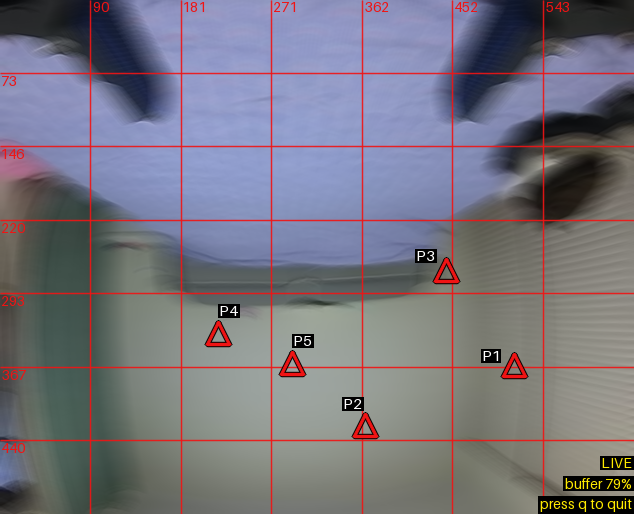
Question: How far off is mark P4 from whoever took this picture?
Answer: 2.41 metres.

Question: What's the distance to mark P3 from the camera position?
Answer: 2.59 metres.

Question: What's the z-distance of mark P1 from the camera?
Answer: 1.94 metres.

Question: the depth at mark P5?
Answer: 2.45 metres.

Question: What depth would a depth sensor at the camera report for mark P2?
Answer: 2.46 metres.

